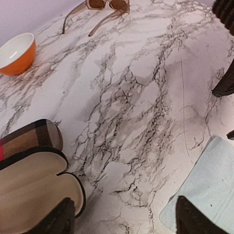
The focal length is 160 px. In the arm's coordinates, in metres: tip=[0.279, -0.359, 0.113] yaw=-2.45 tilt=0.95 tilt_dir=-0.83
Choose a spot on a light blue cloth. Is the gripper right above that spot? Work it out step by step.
Light blue cloth: at (222, 190)
Going straight down, the gripper lands at: (131, 205)
Gap right in the picture: about 0.119 m
Gap up in the picture: about 0.005 m
Picture right, in the arm's axes = (cos(yaw), sin(yaw)) = (cos(-2.45), sin(-2.45)) = (-0.770, -0.638)
Picture up, in the arm's axes = (-sin(yaw), cos(yaw)) = (0.638, -0.770)
Move = gap right * picture right + gap up * picture up = 0.119 * (-0.770, -0.638) + 0.005 * (0.638, -0.770) = (-0.088, -0.080) m
Goal = tip + move = (0.279, -0.359) + (-0.088, -0.080) = (0.191, -0.439) m
Length of the move = sqrt((-0.088)^2 + (-0.080)^2) = 0.119 m
Lined up (within 0.02 m)? 0.119 >= 0.02, so no
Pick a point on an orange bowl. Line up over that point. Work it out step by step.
Orange bowl: at (13, 53)
Going straight down, the gripper lands at: (131, 205)
Gap right in the picture: about -0.265 m
Gap up in the picture: about 0.295 m
Picture right, in the arm's axes = (cos(yaw), sin(yaw)) = (cos(-2.45), sin(-2.45)) = (-0.770, -0.638)
Picture up, in the arm's axes = (-sin(yaw), cos(yaw)) = (0.638, -0.770)
Move = gap right * picture right + gap up * picture up = -0.265 * (-0.770, -0.638) + 0.295 * (0.638, -0.770) = (0.392, -0.058) m
Goal = tip + move = (0.279, -0.359) + (0.392, -0.058) = (0.671, -0.417) m
Length of the move = sqrt(0.392^2 + (-0.058)^2) = 0.396 m
Already lined up (within 0.02 m)? 0.396 >= 0.02, so no
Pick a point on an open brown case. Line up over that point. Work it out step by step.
Open brown case: at (22, 190)
Going straight down, the gripper lands at: (131, 205)
Gap right in the picture: about -0.145 m
Gap up in the picture: about 0.008 m
Picture right, in the arm's axes = (cos(yaw), sin(yaw)) = (cos(-2.45), sin(-2.45)) = (-0.770, -0.638)
Picture up, in the arm's axes = (-sin(yaw), cos(yaw)) = (0.638, -0.770)
Move = gap right * picture right + gap up * picture up = -0.145 * (-0.770, -0.638) + 0.008 * (0.638, -0.770) = (0.117, 0.086) m
Goal = tip + move = (0.279, -0.359) + (0.117, 0.086) = (0.396, -0.273) m
Length of the move = sqrt(0.117^2 + 0.086^2) = 0.145 m
Already lined up (within 0.02 m)? 0.145 >= 0.02, so no
